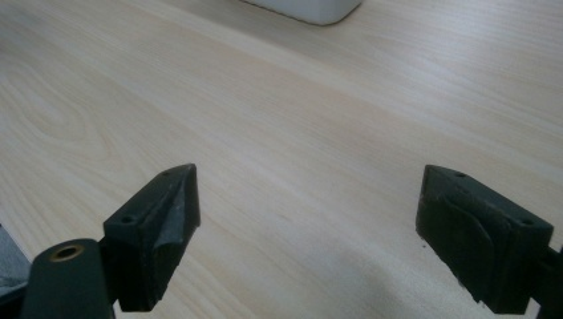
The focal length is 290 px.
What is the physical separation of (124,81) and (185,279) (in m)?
0.165

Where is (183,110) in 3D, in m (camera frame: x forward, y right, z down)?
(0.198, -0.067, -0.033)

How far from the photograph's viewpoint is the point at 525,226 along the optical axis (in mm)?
62

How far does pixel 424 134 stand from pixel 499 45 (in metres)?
0.108

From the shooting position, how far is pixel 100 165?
178mm

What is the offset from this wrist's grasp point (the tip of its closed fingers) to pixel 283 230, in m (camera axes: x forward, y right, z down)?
(0.032, -0.008, 0.029)

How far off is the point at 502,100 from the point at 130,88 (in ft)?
0.838

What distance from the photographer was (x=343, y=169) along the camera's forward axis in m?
0.161

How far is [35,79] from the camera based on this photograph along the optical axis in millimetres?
234

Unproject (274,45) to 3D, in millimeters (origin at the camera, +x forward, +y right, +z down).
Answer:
(230, -5, -91)

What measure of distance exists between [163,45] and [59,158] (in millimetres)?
121

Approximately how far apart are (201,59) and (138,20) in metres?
0.098

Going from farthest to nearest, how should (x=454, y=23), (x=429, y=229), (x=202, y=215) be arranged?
(x=454, y=23) → (x=202, y=215) → (x=429, y=229)

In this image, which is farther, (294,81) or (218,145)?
(294,81)

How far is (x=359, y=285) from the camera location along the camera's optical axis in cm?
12.7

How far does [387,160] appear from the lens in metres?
0.162

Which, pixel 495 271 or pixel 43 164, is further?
pixel 43 164

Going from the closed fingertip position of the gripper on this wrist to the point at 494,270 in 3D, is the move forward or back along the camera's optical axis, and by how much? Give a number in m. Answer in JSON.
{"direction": "back", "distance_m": 0.045}

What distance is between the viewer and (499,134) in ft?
0.541

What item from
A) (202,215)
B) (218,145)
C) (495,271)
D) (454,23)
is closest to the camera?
(495,271)

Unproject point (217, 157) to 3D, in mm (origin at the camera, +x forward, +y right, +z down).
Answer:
(173, -38, -1)

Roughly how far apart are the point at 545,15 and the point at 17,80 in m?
0.422

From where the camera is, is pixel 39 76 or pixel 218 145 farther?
pixel 39 76

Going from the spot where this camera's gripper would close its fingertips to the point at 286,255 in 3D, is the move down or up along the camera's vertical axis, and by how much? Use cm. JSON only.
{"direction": "down", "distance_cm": 3.9}

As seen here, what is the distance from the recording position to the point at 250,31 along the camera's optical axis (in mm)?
244

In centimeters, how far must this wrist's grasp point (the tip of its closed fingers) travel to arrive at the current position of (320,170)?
5.1

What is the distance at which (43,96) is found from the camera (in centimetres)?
22.1
